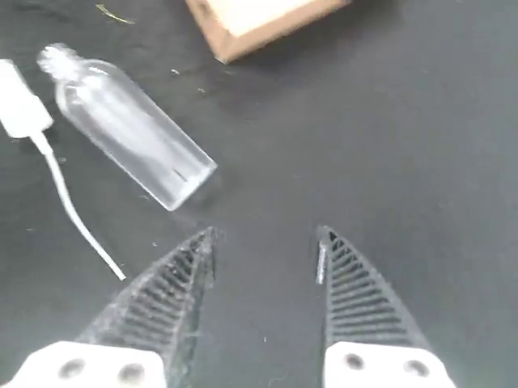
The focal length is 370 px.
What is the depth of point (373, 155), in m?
0.28
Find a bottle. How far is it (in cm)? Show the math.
Location: (130, 124)
Endpoints: (45, 48), (196, 190)
Size in the image = √((196 - 45)² + (190 - 48)²) = 207 px
Real size ≈ 12.5 cm
Distance from the camera = focal length · real size / size in the image = 370 · 12.5 / 207 = 22.3 cm
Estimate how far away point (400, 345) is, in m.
0.08
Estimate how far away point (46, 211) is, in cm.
23.4
